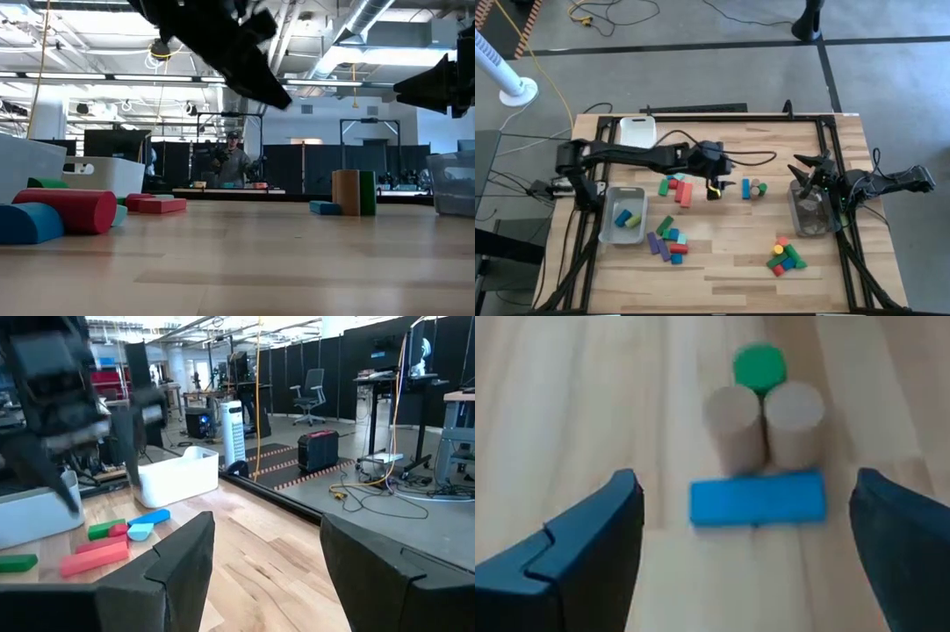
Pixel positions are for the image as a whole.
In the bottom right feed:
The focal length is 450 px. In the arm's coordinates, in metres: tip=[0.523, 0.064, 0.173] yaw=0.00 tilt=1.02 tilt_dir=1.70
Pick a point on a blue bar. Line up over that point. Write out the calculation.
Blue bar: at (757, 499)
Spot straight below the gripper: (789, 631)
Error right in the image ≈ -0.008 m
Error up in the image ≈ 0.065 m
Image right, in the arm's axes = (cos(yaw), sin(yaw)) = (cos(0.00), sin(0.00)) = (1.000, 0.000)
Image up, in the arm's axes = (-sin(yaw), cos(yaw)) = (0.000, 1.000)
Move = error right · image right + error up · image up = -0.008 · (1.000, 0.000) + 0.065 · (0.000, 1.000) = (-0.008, 0.065) m
New position = tip + move = (0.523, 0.064) + (-0.008, 0.065) = (0.515, 0.129) m
Length of the move = √((-0.008)² + 0.065²) = 0.065 m
Lined up to begin with (within 0.02 m)? 0.065 ≥ 0.02, so no
